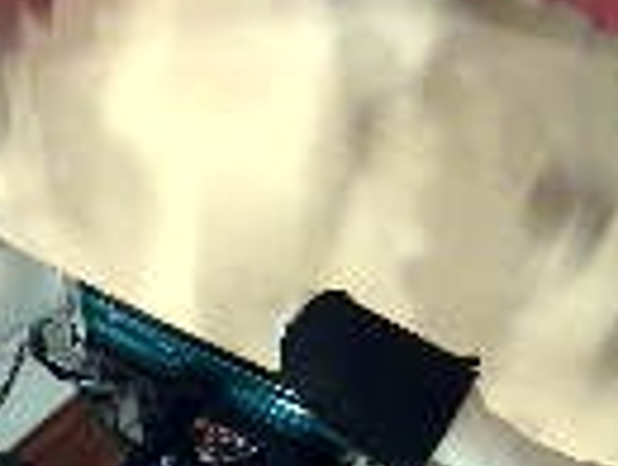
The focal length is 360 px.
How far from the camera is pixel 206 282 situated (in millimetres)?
212

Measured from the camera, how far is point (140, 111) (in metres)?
0.189

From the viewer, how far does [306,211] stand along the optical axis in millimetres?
177

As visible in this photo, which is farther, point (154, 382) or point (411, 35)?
point (154, 382)

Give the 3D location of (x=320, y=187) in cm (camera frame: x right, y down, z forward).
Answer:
(0.6, -2.1, 17.1)

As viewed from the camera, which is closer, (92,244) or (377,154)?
(377,154)

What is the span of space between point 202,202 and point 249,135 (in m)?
0.048

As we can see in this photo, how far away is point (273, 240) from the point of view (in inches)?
7.39

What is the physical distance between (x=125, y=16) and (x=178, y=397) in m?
0.306

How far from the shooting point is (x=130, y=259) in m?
0.228

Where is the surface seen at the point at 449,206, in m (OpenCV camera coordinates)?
(0.061, -0.012, 0.155)

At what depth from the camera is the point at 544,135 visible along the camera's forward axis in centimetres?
13.3

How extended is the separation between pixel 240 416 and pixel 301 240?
0.759 ft

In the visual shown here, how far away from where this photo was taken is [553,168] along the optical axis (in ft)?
0.443

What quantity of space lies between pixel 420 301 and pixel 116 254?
20.1 cm

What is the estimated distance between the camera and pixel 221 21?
0.159 m

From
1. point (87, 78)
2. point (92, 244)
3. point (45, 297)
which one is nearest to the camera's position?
point (87, 78)

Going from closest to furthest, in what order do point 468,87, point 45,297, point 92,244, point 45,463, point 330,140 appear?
point 468,87, point 330,140, point 92,244, point 45,297, point 45,463

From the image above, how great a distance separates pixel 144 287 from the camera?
232 mm

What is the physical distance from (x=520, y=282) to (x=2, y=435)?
6.278 ft

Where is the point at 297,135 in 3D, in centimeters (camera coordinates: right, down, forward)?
(-0.5, -4.5, 16.7)

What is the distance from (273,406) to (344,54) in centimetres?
27.8

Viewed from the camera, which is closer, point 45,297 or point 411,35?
point 411,35
